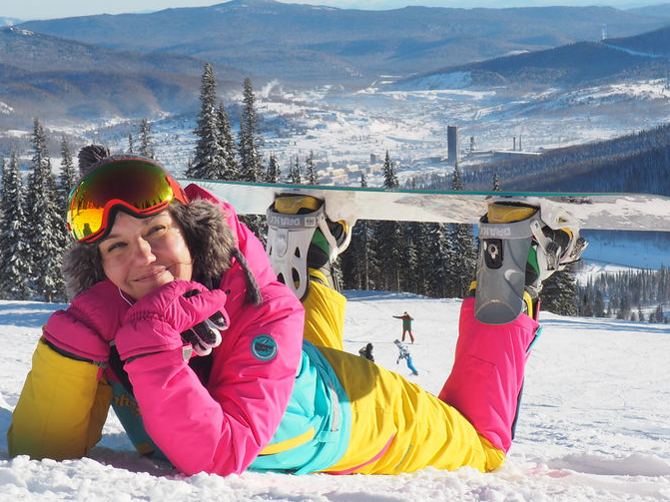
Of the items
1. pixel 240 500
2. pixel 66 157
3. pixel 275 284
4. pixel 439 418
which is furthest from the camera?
pixel 66 157

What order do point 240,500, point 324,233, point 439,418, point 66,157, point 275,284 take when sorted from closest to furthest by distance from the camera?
point 240,500
point 275,284
point 439,418
point 324,233
point 66,157

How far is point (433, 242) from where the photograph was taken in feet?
128

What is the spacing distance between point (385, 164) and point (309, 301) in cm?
3243

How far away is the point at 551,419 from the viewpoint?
27.8ft

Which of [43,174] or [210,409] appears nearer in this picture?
[210,409]

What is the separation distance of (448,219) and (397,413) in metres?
2.51

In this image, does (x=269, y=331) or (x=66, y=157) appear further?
(x=66, y=157)

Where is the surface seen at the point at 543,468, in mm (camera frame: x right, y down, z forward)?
(988, 1031, 4065)

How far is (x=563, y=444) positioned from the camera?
249 inches

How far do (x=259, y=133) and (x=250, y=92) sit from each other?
4928mm

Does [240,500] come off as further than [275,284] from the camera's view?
No

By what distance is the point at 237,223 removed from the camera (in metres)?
3.00

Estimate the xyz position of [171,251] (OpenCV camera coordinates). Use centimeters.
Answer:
(-53, 0, 276)

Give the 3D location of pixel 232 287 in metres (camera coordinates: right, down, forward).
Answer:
(-0.35, 0.13, 2.90)

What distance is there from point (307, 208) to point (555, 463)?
78.0 inches

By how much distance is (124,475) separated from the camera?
2633 mm

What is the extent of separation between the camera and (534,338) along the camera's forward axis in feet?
14.4

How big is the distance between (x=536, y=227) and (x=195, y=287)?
93.0 inches

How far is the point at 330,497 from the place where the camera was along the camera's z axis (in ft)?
9.05

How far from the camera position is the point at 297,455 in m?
3.09

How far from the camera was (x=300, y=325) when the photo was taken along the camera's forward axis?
294 cm

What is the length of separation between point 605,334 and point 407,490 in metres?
19.7
